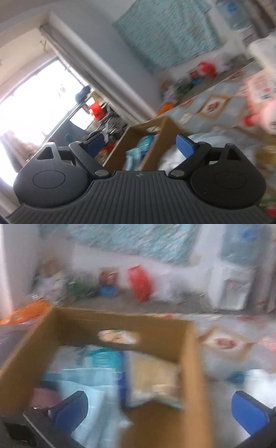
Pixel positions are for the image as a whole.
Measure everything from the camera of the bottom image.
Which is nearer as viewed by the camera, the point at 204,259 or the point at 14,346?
the point at 14,346

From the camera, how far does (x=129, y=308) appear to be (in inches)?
67.19

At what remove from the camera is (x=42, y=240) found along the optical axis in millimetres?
1601

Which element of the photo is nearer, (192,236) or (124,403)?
(124,403)

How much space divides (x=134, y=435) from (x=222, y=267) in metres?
1.60

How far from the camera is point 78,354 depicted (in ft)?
1.57

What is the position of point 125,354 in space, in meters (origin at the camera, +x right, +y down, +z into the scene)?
(-0.025, 0.036, 0.461)

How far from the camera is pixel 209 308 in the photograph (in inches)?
70.15

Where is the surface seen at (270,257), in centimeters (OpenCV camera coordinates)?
(103.8, -63.2, 158.3)

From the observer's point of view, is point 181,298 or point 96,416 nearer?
point 96,416

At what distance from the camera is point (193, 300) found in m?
1.89

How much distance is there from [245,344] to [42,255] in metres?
1.63

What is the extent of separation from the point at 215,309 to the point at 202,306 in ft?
0.34

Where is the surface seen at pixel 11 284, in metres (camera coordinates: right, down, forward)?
(-0.791, -0.319, 1.298)

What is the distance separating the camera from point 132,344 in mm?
466

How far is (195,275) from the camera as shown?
1.88 m

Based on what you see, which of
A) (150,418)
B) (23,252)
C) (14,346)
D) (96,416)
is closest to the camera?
(96,416)

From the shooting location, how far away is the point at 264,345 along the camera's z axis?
590 mm

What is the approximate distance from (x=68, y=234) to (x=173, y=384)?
1.59 m

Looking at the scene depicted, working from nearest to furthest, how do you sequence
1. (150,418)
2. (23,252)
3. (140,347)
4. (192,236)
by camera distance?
(150,418) → (140,347) → (23,252) → (192,236)

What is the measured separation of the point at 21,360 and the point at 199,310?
1.56 metres

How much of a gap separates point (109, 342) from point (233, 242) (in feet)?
4.82

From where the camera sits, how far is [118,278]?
1.88 m
